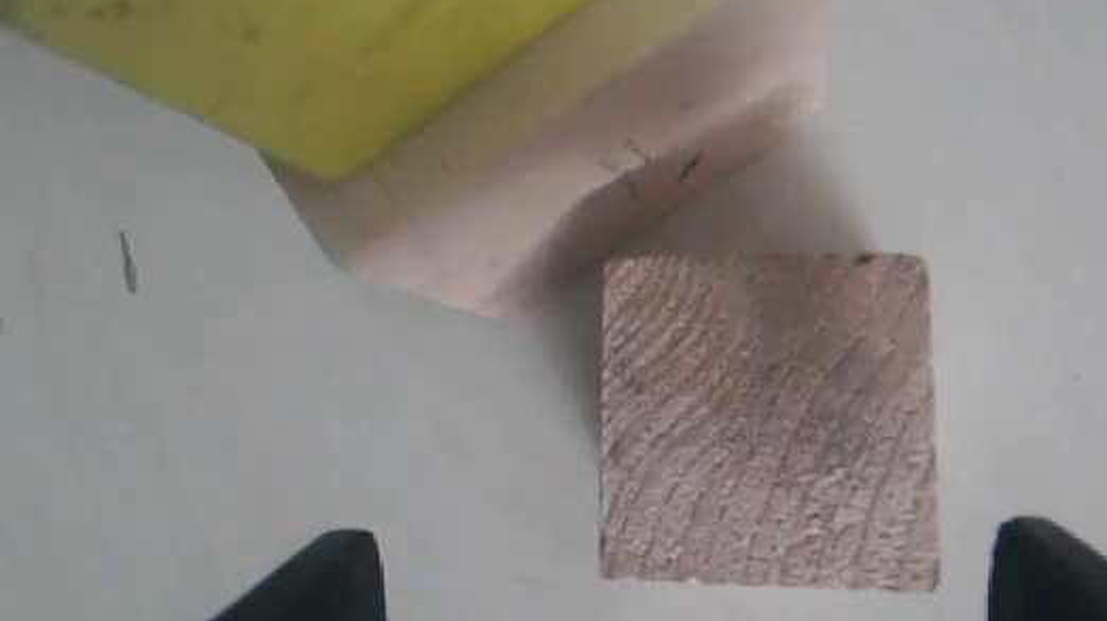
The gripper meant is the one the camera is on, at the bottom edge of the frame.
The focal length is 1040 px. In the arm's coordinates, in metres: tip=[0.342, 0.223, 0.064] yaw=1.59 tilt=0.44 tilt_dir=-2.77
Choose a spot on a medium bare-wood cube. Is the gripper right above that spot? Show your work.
Medium bare-wood cube: pixel (770, 458)
Going straight down, the gripper lands at: (717, 555)
Gap right in the picture ≈ 0.007 m
Gap up in the picture ≈ 0.014 m
Picture right, in the arm's axes = (cos(yaw), sin(yaw)) = (cos(1.59), sin(1.59)) = (-0.019, 1.000)
Picture up, in the arm's axes = (-sin(yaw), cos(yaw)) = (-1.000, -0.019)
Move = gap right × picture right + gap up × picture up = 0.007 × (-0.019, 1.000) + 0.014 × (-1.000, -0.019) = (-0.014, 0.007) m
Target = tip + move = (0.342, 0.223) + (-0.014, 0.007) = (0.328, 0.230) m
Distance to move = √((-0.014)² + 0.007²) = 0.016 m
Lined up (within 0.02 m)? 0.016 < 0.02, so yes
